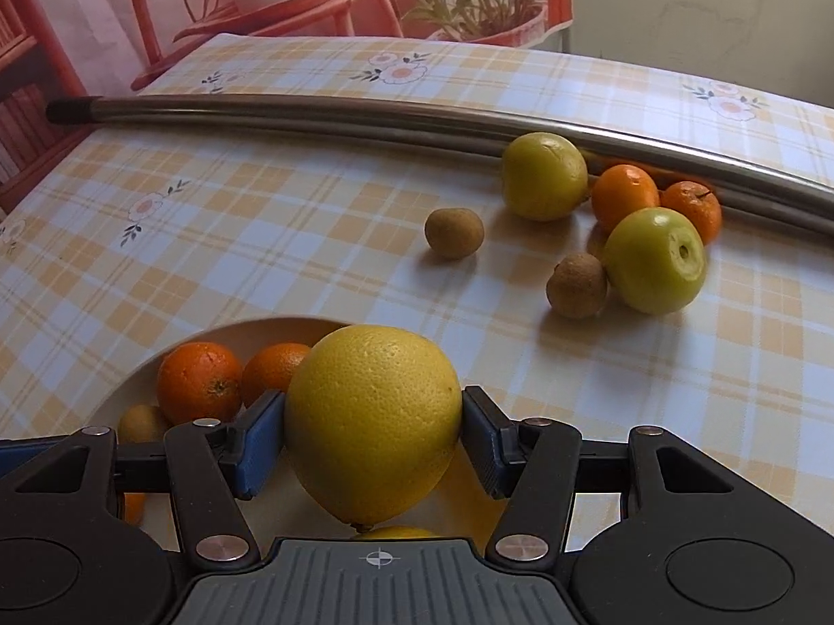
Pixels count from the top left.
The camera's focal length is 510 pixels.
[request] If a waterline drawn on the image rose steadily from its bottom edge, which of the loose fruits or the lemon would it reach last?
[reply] the loose fruits
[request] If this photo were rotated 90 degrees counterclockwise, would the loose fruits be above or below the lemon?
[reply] above
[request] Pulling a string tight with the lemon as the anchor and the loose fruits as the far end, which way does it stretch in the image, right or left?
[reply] right
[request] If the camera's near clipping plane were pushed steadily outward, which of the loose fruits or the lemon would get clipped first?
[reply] the lemon
